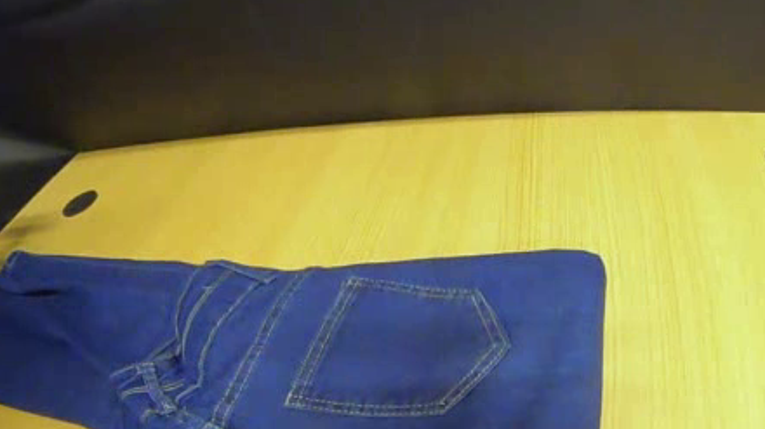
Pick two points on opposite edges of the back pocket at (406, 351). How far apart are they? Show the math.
True size ≈ 12.6 cm
Opposite edges: (312, 341), (499, 361)
Size in the image = √((499 − 312)² + (361 − 341)²) = 188 px
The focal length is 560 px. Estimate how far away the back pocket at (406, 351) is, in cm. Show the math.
Distance from the camera = focal length × true size ÷ size in the image = 560 × 12.6 ÷ 188 = 37.5 cm
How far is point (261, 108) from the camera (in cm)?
61.7
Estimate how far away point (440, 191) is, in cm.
50.4
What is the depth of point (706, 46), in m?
0.416
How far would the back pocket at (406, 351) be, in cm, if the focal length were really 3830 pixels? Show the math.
Distance from the camera = focal length × true size ÷ size in the image = 3830 × 12.6 ÷ 188 = 256.7 cm
